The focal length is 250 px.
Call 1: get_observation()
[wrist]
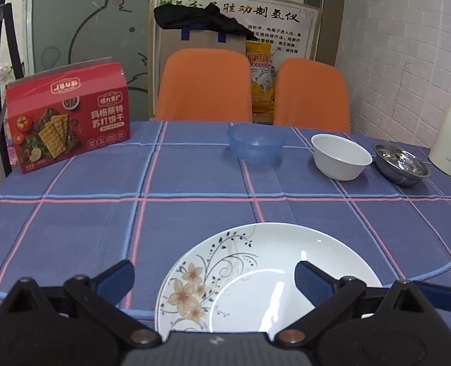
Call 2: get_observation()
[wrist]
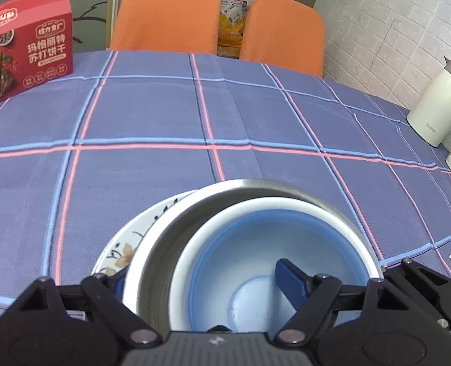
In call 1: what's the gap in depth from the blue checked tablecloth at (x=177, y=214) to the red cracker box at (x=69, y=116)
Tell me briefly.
2.4 inches.
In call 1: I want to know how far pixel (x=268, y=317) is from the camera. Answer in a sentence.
It's roughly 7.2 inches from the lens.
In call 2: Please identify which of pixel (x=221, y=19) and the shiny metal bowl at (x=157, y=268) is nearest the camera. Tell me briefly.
Going with the shiny metal bowl at (x=157, y=268).
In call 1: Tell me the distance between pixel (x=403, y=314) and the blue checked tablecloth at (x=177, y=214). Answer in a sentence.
I get 10.7 inches.
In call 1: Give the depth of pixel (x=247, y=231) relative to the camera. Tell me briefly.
9.0 inches or so.
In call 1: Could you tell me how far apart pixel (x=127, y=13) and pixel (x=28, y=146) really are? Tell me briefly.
roughly 48.6 inches
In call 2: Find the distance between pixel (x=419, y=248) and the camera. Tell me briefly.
10.0 inches from the camera.
